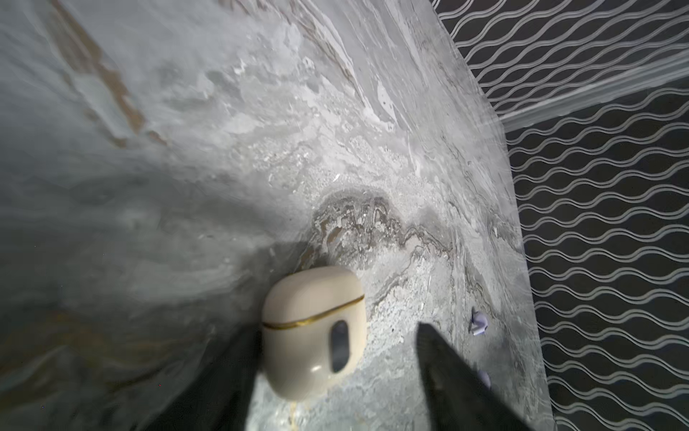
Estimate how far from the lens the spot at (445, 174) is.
around 0.295 meters
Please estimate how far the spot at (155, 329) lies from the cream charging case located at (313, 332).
around 0.052 meters
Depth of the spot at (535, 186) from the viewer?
around 0.681 meters
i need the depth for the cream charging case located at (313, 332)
around 0.092 meters
